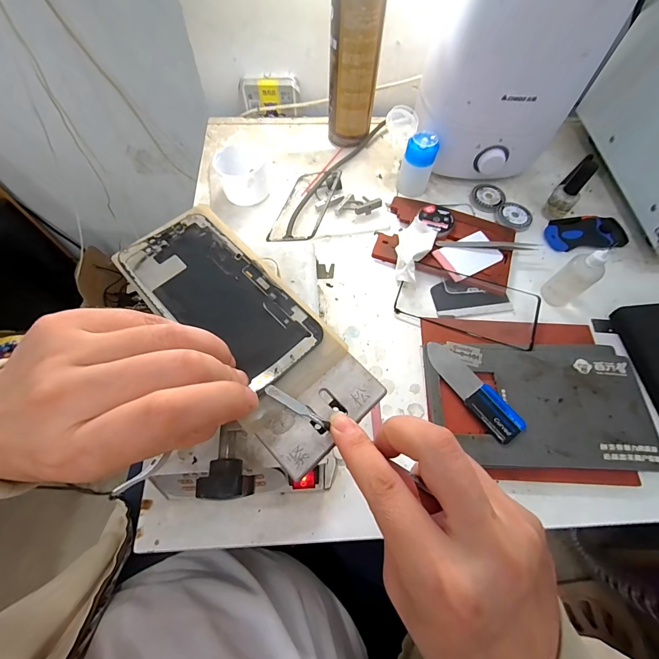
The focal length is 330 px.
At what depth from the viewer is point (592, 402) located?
345 mm

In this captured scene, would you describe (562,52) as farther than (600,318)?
No

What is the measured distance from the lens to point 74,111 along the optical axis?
0.684m

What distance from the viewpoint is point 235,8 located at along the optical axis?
0.448 metres

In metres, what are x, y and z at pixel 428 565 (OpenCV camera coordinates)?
(0.039, 0.093, 0.132)

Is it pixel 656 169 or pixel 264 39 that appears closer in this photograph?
pixel 656 169

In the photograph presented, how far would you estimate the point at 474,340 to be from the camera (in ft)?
1.229

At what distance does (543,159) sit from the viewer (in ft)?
1.716

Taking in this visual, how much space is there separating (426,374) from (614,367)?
0.675 feet

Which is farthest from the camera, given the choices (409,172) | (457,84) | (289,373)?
(409,172)

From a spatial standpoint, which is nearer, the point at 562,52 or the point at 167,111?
the point at 562,52

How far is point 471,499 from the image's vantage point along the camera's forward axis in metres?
0.137

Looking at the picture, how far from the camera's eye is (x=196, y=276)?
0.236m

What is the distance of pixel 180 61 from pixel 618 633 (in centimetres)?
165.3

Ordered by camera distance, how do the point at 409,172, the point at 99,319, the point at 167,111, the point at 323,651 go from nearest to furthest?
1. the point at 99,319
2. the point at 323,651
3. the point at 409,172
4. the point at 167,111

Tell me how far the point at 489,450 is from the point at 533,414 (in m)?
0.062

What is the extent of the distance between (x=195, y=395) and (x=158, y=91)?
2.669 ft

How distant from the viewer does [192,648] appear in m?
0.256

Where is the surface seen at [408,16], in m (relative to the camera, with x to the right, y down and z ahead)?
(0.108, -0.427, 0.456)

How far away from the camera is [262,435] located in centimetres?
19.3

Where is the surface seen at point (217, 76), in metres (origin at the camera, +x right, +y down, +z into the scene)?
(-0.175, -0.395, 0.523)

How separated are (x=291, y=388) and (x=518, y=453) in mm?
253

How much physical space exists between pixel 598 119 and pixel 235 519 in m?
0.706
